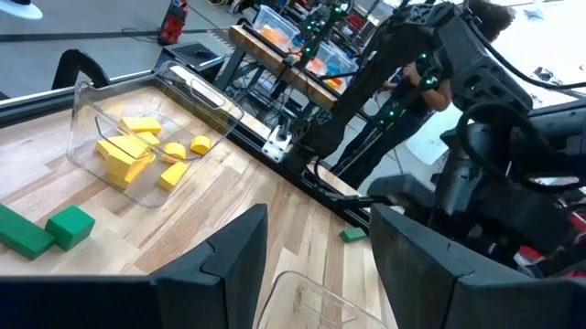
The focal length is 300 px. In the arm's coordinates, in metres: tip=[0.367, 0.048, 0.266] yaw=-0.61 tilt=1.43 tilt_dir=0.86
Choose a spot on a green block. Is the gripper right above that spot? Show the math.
Green block: at (70, 225)
Going straight down, the gripper lands: below the image
Gap right in the image: about -0.131 m
Gap up in the image: about 0.145 m
Image right, in the arm's axes = (cos(yaw), sin(yaw)) = (cos(-0.61), sin(-0.61)) = (0.820, -0.573)
Image up, in the arm's axes = (-sin(yaw), cos(yaw)) = (0.573, 0.820)
Move = gap right * image right + gap up * image up = -0.131 * (0.820, -0.573) + 0.145 * (0.573, 0.820) = (-0.024, 0.194) m
Target = tip + move = (0.367, 0.048) + (-0.024, 0.194) = (0.343, 0.242) m
Distance to move = sqrt((-0.024)^2 + 0.194^2) = 0.195 m
Lined up (within 0.02 m)? 0.195 >= 0.02, so no
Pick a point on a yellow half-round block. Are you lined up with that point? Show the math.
Yellow half-round block: at (169, 178)
Going straight down, the gripper lands: below the image
Gap right in the image: about -0.076 m
Gap up in the image: about 0.291 m
Image right, in the arm's axes = (cos(yaw), sin(yaw)) = (cos(-0.61), sin(-0.61)) = (0.820, -0.573)
Image up, in the arm's axes = (-sin(yaw), cos(yaw)) = (0.573, 0.820)
Move = gap right * image right + gap up * image up = -0.076 * (0.820, -0.573) + 0.291 * (0.573, 0.820) = (0.104, 0.282) m
Target = tip + move = (0.367, 0.048) + (0.104, 0.282) = (0.471, 0.330) m
Distance to move = sqrt(0.104^2 + 0.282^2) = 0.301 m
Lined up (within 0.02 m)? 0.301 >= 0.02, so no
